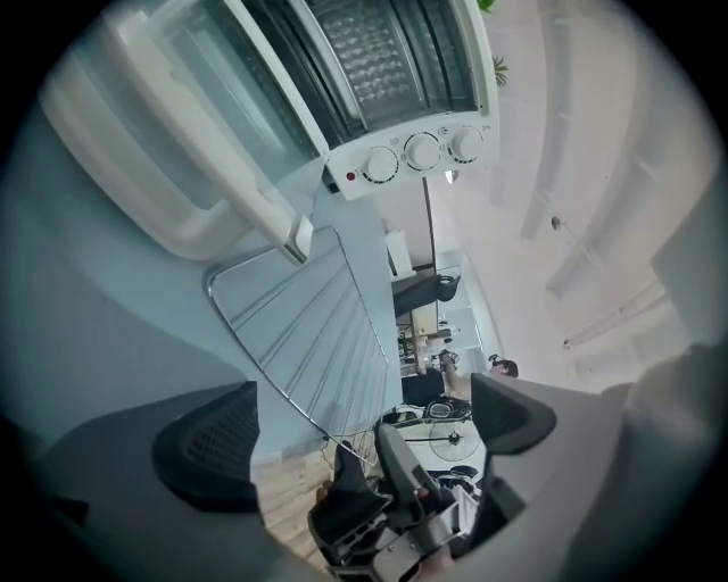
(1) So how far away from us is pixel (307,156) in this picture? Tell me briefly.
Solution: Its depth is about 0.201 meters.
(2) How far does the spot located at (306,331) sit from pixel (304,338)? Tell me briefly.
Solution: 0.007 meters or so.
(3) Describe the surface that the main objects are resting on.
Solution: a pale blue tabletop
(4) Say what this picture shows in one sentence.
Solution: A wrist or gripper camera looks at a white toaster oven with its door open and a metal wire rack in front of it, with a person and other equipment in the background.
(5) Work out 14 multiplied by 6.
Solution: 84
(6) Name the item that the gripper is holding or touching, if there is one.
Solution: a metal wire rack
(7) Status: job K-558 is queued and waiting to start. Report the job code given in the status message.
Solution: K-558
